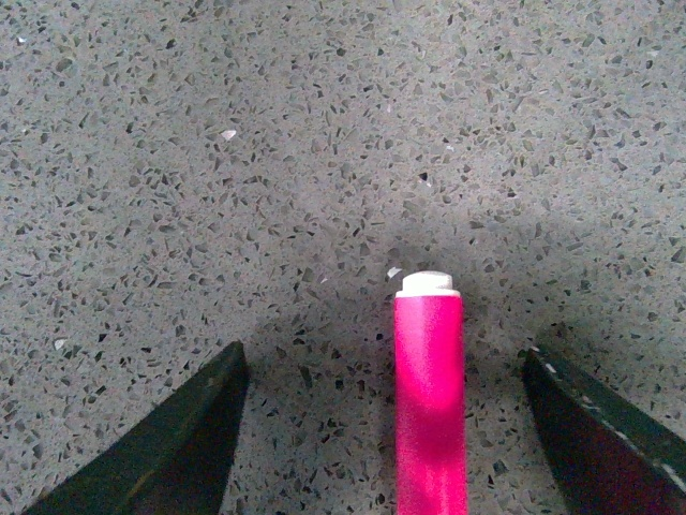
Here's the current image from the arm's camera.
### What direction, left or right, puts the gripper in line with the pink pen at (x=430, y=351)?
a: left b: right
b

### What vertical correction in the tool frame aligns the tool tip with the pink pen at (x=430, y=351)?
up by 0.8 cm

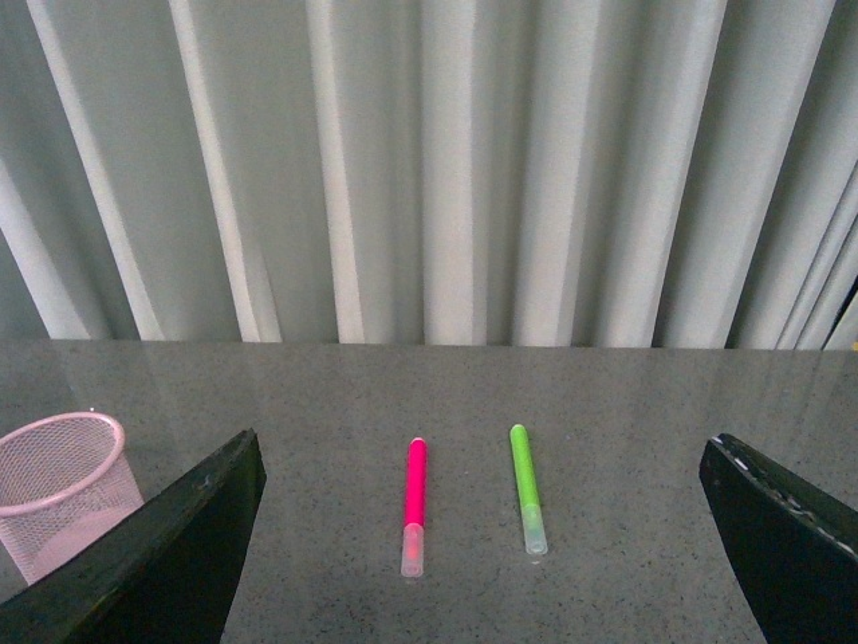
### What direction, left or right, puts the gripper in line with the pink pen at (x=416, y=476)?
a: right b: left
b

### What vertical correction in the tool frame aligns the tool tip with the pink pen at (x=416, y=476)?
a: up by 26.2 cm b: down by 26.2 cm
b

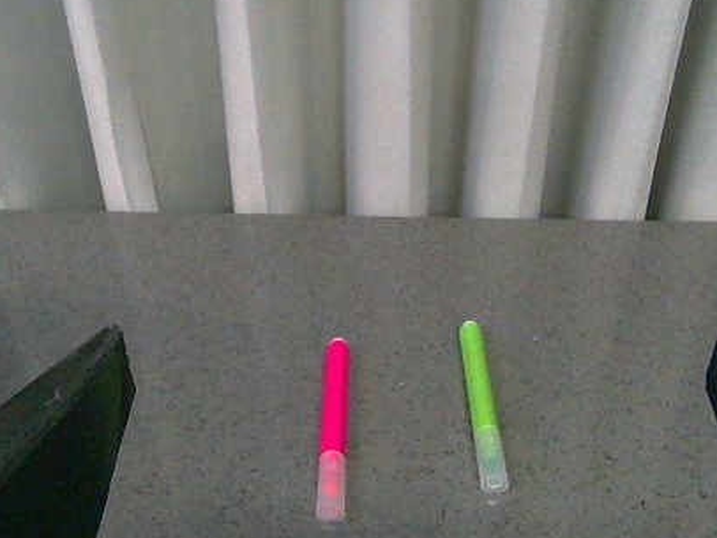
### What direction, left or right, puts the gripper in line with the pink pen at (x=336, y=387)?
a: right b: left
b

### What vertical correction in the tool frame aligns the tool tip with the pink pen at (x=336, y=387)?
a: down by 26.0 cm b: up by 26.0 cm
a

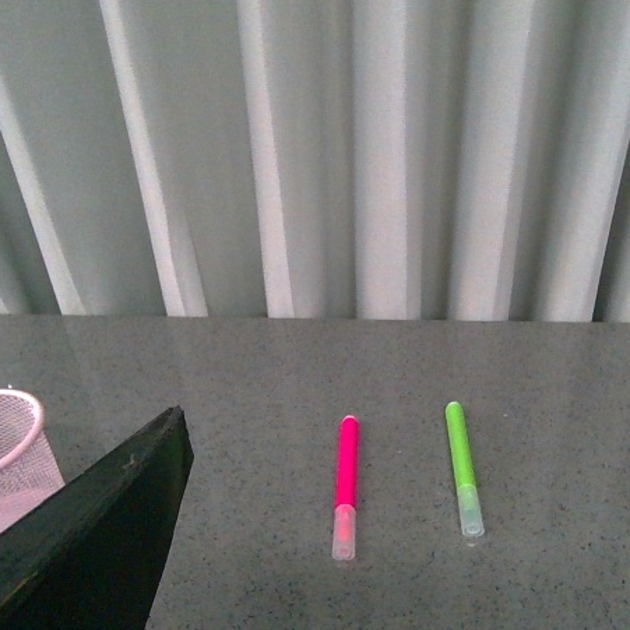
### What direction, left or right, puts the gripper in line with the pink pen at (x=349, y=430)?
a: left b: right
a

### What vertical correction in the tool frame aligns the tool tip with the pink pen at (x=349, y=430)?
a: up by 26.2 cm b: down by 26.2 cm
b

